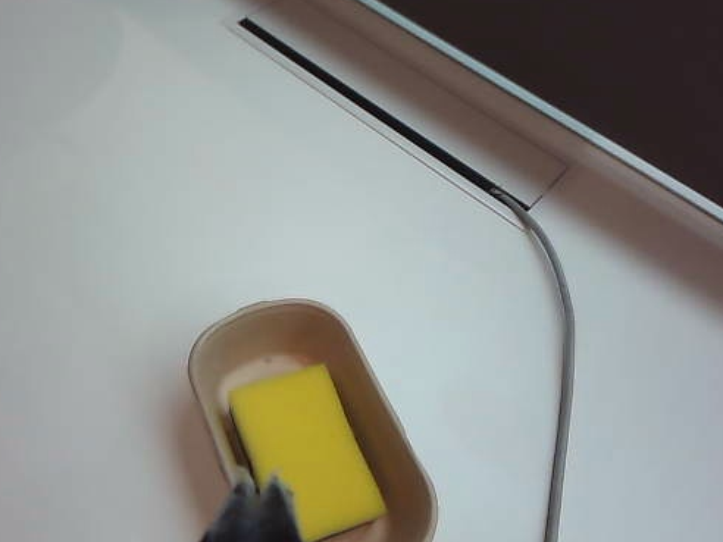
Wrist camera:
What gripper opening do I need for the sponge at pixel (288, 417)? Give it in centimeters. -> 6.5
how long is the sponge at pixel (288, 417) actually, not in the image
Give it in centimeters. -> 10.2
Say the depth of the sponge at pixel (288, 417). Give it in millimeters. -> 425
